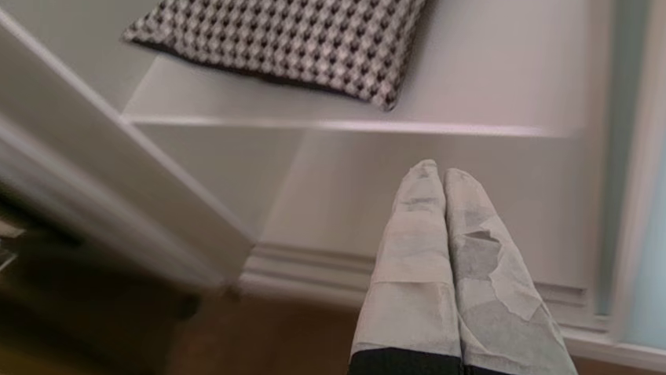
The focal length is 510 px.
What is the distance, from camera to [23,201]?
99.6 centimetres

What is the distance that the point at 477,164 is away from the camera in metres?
1.046

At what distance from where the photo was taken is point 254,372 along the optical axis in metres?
1.124

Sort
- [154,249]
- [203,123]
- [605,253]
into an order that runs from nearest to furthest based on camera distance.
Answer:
1. [605,253]
2. [203,123]
3. [154,249]

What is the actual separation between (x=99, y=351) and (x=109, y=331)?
5.2cm

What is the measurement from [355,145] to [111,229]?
53.5 cm

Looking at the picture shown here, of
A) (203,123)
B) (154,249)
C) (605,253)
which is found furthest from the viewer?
(154,249)

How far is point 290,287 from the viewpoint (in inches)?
43.25

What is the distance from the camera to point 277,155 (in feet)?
3.914

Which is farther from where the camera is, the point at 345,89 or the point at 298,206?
the point at 298,206

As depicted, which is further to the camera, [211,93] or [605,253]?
[211,93]

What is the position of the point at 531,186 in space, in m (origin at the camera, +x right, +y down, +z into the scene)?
(0.395, -0.002, 0.976)

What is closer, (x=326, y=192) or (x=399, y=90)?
(x=399, y=90)

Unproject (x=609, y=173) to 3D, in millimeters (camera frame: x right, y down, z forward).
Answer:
(249, -13, 434)

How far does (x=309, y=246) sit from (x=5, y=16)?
645mm

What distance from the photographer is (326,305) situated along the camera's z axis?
110.9cm

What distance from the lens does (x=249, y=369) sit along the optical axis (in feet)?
3.722

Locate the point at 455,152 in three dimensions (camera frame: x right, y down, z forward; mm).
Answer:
(268, -76, 1084)

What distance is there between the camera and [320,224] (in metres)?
1.128

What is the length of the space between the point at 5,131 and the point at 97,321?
2.650 ft

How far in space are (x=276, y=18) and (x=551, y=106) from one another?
0.345 m

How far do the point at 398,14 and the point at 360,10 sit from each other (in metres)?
0.045

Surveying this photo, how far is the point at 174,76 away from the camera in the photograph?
0.843 meters
